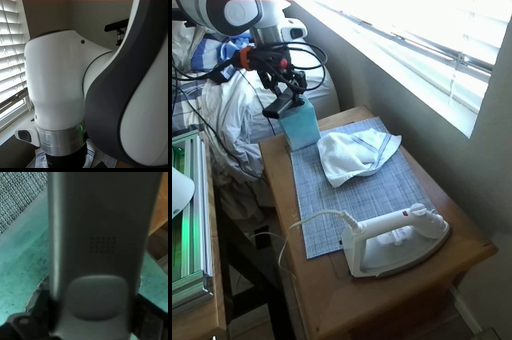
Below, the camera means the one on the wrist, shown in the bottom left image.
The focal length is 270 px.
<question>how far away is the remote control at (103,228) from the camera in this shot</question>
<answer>approximately 0.124 m</answer>
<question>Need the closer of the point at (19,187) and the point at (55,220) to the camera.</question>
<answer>the point at (55,220)</answer>
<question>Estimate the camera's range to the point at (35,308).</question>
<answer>approximately 0.134 m</answer>
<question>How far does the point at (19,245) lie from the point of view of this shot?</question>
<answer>approximately 0.182 m</answer>
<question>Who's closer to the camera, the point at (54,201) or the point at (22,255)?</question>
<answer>the point at (54,201)</answer>
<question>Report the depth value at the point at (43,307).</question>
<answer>approximately 0.135 m</answer>
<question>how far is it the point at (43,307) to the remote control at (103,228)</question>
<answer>approximately 0.050 m</answer>
